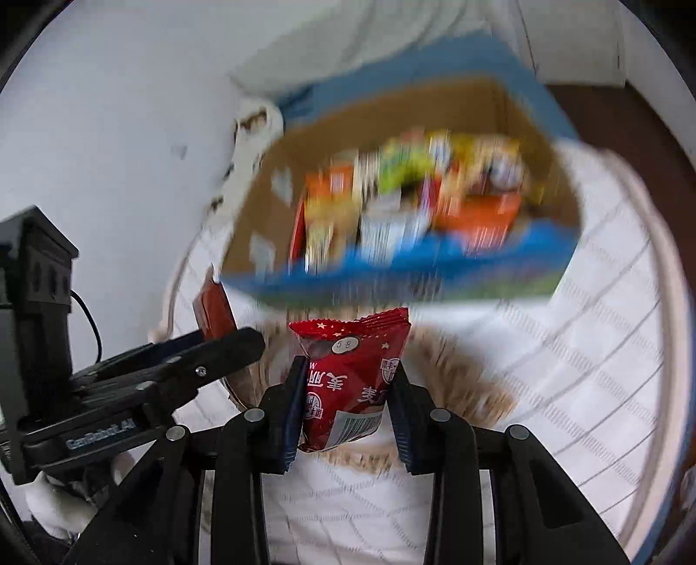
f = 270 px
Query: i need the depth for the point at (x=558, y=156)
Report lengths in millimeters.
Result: 166
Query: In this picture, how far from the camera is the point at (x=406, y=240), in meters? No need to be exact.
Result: 0.26
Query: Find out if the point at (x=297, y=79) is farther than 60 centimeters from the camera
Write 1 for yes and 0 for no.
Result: 1
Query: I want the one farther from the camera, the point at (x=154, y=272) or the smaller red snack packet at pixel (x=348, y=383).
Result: point at (x=154, y=272)
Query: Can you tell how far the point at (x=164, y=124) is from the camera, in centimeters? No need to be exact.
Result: 90
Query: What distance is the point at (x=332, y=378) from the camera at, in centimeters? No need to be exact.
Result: 10
